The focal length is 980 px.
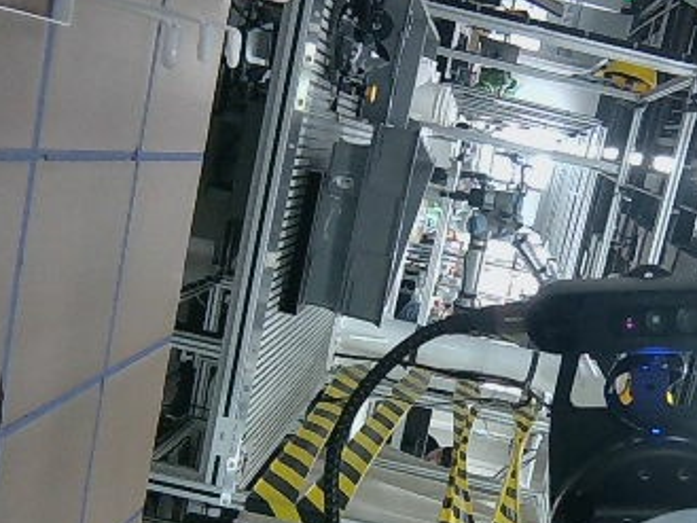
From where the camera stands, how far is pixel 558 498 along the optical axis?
305 mm

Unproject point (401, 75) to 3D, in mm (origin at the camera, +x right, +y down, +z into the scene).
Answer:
(130, -446, 2413)

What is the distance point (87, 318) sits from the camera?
3.361ft

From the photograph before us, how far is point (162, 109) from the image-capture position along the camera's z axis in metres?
1.110

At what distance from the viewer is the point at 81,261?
3.203 ft

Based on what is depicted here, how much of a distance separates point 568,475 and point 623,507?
31mm

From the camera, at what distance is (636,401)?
320 millimetres

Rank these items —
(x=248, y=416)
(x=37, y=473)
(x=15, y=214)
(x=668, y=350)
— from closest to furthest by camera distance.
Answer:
1. (x=668, y=350)
2. (x=15, y=214)
3. (x=37, y=473)
4. (x=248, y=416)

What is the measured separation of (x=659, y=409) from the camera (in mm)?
320

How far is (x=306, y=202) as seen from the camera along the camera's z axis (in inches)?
81.43

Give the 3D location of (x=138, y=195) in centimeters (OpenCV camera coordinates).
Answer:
(-21.9, -6.8, 109.0)

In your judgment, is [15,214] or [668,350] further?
[15,214]

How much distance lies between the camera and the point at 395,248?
203.4cm

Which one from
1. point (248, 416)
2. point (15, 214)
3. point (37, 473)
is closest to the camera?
point (15, 214)

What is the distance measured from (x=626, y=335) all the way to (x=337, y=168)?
1747 millimetres

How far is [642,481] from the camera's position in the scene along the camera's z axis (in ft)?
0.966

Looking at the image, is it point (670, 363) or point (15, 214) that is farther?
point (15, 214)

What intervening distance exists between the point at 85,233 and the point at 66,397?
0.167 meters

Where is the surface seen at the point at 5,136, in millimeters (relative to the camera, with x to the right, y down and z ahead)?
(-253, -91, 784)

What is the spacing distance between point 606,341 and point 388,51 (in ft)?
6.757

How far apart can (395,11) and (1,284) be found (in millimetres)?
1656

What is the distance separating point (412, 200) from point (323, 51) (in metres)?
0.358

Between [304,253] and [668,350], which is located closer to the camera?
[668,350]
